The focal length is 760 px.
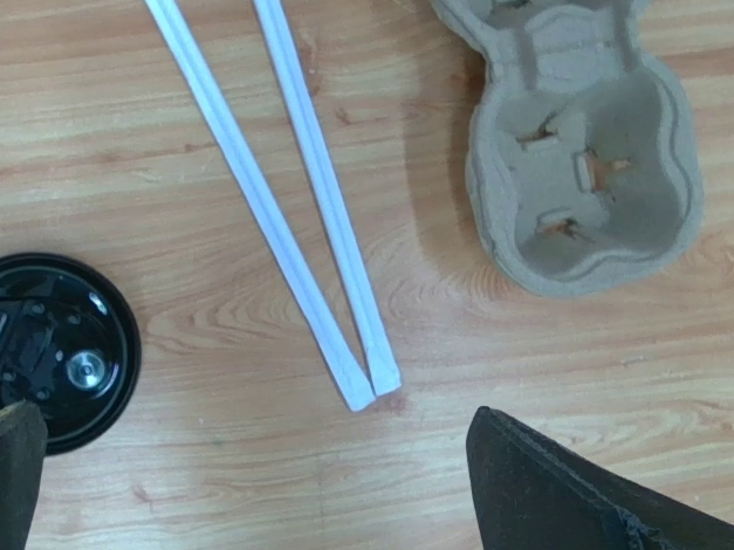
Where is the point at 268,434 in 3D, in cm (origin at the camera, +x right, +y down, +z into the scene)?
(-4.9, 7.9, 36.8)

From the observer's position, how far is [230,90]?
0.36 m

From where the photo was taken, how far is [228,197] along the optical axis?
365 millimetres

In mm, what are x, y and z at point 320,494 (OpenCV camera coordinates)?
(-24, 110, 375)

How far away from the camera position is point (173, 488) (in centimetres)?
35.6

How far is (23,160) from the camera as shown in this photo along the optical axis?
34.0cm

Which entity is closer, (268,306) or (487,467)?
(487,467)

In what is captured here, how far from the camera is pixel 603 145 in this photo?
0.40m

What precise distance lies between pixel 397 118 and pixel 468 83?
41 mm

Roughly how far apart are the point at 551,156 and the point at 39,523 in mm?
310

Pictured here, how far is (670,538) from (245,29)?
0.33 meters

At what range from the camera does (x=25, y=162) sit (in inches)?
13.40

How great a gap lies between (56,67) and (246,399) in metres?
0.18

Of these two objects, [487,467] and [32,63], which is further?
[32,63]

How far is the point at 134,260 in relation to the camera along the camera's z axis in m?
0.35

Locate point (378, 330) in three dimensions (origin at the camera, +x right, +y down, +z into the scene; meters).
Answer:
(0.005, 0.028, 0.381)

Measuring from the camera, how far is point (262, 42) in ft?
1.21

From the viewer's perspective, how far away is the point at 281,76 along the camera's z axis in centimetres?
37.1

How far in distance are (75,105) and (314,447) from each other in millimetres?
201

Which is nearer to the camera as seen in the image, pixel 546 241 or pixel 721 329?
pixel 546 241

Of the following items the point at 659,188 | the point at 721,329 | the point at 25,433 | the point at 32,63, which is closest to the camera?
the point at 25,433

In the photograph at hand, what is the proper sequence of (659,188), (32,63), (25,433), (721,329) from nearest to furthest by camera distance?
(25,433) → (32,63) → (659,188) → (721,329)

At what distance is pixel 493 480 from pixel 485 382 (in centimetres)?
26.5
